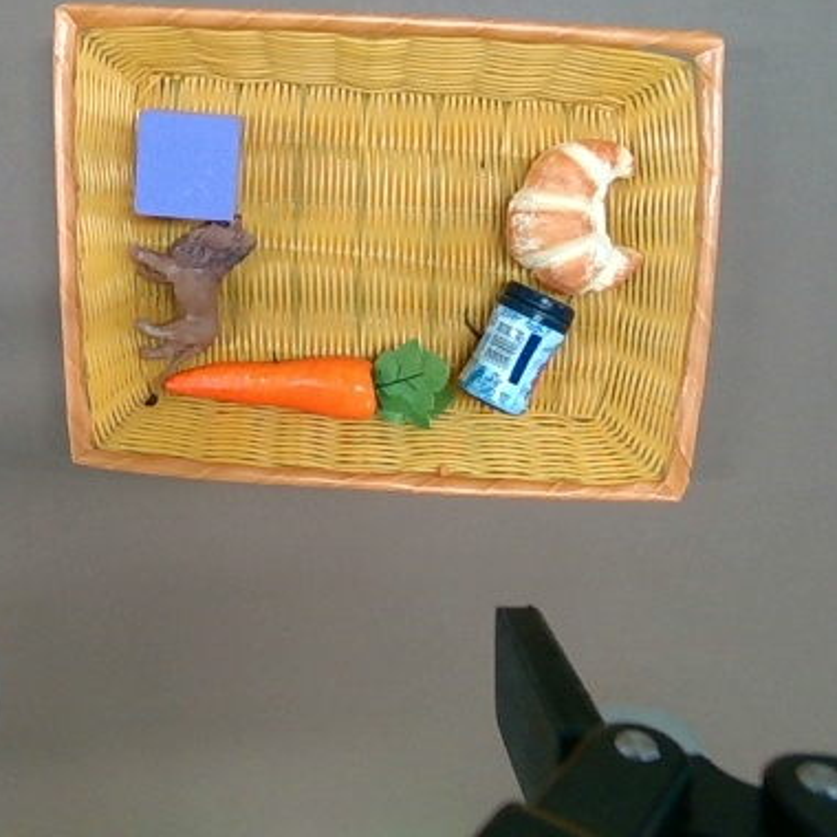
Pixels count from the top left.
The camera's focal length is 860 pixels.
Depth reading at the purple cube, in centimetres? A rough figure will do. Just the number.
50
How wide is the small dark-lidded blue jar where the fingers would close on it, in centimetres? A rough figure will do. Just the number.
4
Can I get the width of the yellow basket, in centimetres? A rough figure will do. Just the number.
39
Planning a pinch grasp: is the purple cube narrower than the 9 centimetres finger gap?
yes
